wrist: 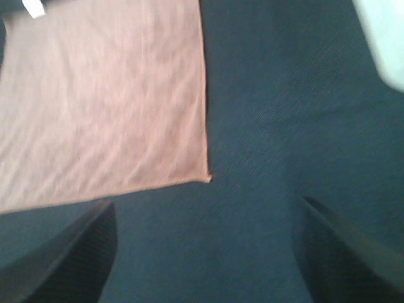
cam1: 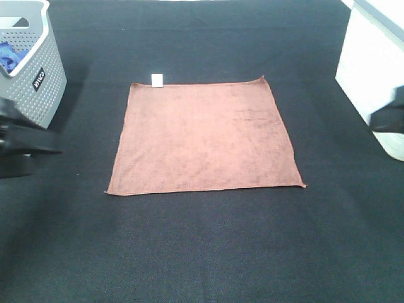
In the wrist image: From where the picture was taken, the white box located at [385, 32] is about 0.31 metres away.
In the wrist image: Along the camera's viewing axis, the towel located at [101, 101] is 0.40 metres out.
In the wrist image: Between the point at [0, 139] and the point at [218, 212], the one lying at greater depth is the point at [0, 139].
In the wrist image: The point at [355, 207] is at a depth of 0.27 metres.
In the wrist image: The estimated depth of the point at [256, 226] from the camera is 0.29 metres.
